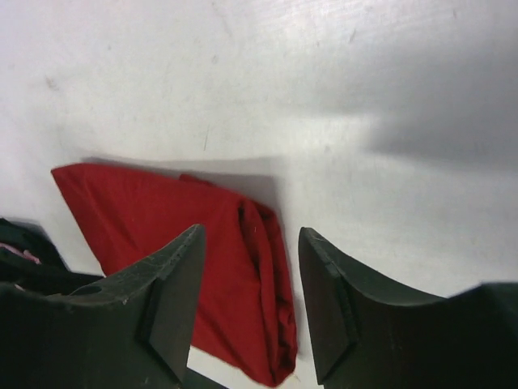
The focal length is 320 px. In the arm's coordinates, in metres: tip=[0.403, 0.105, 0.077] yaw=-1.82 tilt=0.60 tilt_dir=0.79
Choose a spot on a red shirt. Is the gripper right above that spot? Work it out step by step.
Red shirt: at (162, 211)
Spot straight below the gripper: (309, 170)
Gap right in the image ≈ -0.116 m
Gap up in the image ≈ -0.060 m
Image right, in the arm's axes = (cos(yaw), sin(yaw)) = (cos(-1.82), sin(-1.82)) = (-0.247, -0.969)
Image up, in the arm's axes = (-sin(yaw), cos(yaw)) = (0.969, -0.247)
Move = gap right * image right + gap up * image up = -0.116 * (-0.247, -0.969) + (-0.060) * (0.969, -0.247) = (-0.029, 0.127) m
New position = tip + move = (0.403, 0.105) + (-0.029, 0.127) = (0.374, 0.232) m
Distance to move = sqrt((-0.029)^2 + 0.127^2) = 0.130 m
Lined up (within 0.02 m)? 0.130 >= 0.02, so no
